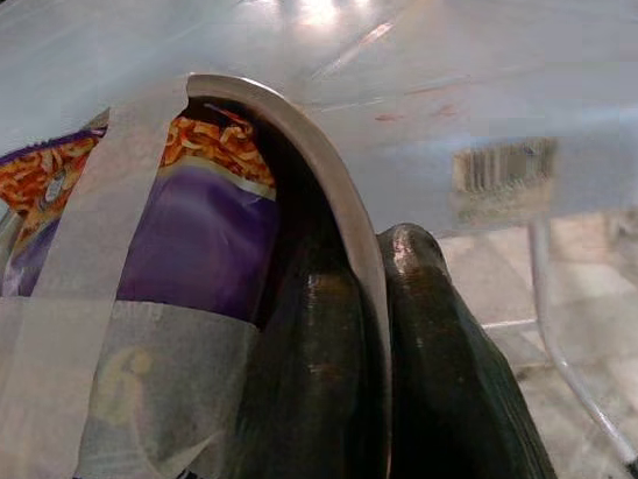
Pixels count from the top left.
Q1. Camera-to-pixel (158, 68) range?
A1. 24.9 centimetres

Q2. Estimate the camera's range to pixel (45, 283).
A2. 10.1 centimetres

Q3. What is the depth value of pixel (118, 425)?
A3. 8.2 centimetres

